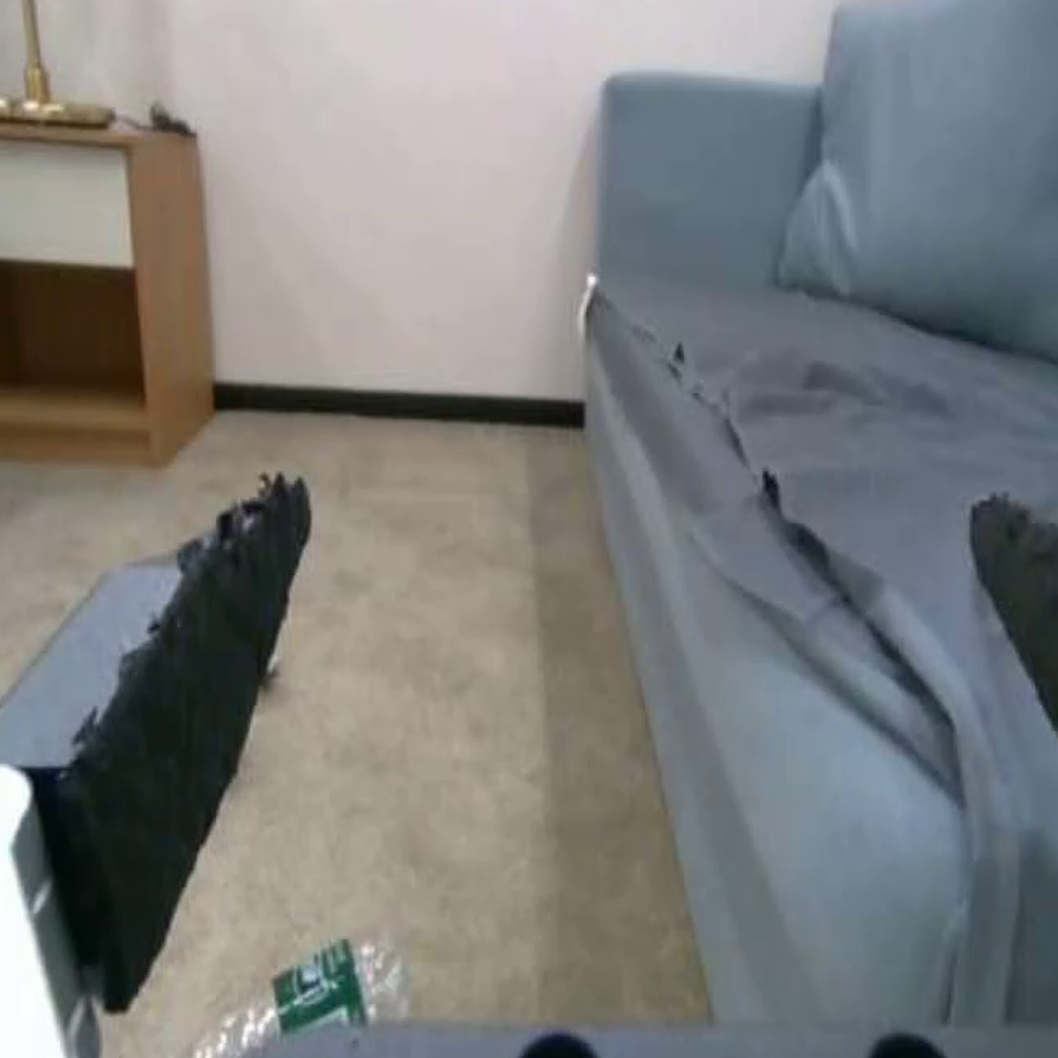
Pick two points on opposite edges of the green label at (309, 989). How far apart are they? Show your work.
Physical span ~ 5.4 cm
Edge pixels: (275, 995), (357, 982)
Apparent span = sqrt((357 - 275)**2 + (995 - 982)**2) = 83 px
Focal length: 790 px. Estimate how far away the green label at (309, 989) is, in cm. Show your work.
Depth = focal length * physical span / apparent span = 790 * 5.4 / 83 = 51.4 cm
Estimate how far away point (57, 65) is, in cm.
158.4
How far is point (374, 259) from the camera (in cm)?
171.3
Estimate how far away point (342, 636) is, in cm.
104.5
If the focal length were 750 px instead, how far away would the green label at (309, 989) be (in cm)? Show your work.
Depth = focal length * physical span / apparent span = 750 * 5.4 / 83 = 48.8 cm
